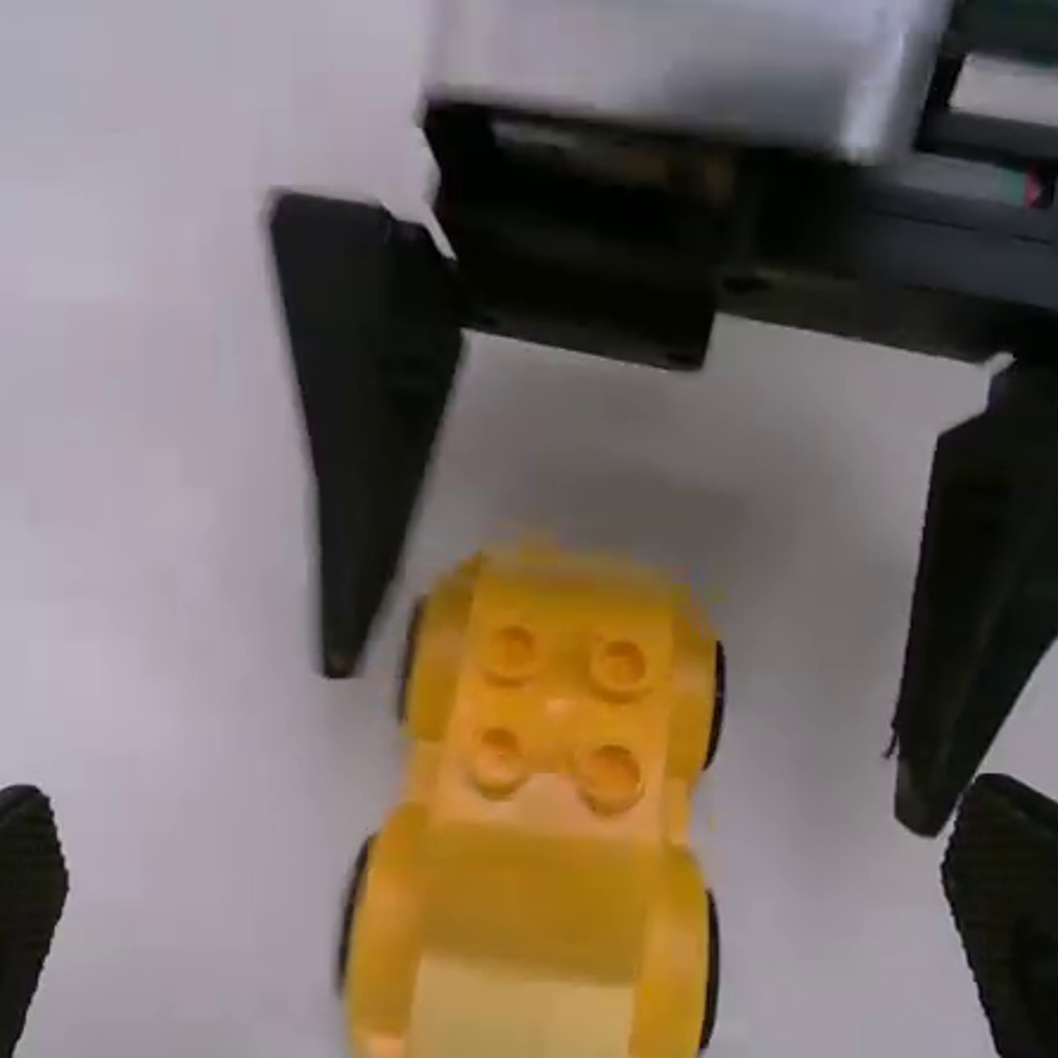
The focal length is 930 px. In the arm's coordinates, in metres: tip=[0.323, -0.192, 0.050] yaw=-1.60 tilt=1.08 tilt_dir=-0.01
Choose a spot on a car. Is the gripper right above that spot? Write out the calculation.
Car: pixel (534, 871)
Spot straight below the gripper: (519, 926)
Error right in the picture: about 0.003 m
Error up in the picture: about 0.006 m
Picture right, in the arm's axes = (cos(yaw), sin(yaw)) = (cos(-1.60), sin(-1.60)) = (-0.029, -1.000)
Picture up, in the arm's axes = (-sin(yaw), cos(yaw)) = (1.000, -0.029)
Move = error right * picture right + error up * picture up = 0.003 * (-0.029, -1.000) + 0.006 * (1.000, -0.029) = (0.006, -0.003) m
New position = tip + move = (0.323, -0.192) + (0.006, -0.003) = (0.329, -0.195) m
Distance to move = sqrt(0.006^2 + (-0.003)^2) = 0.007 m
Lined up (within 0.02 m)? 0.007 < 0.02, so yes
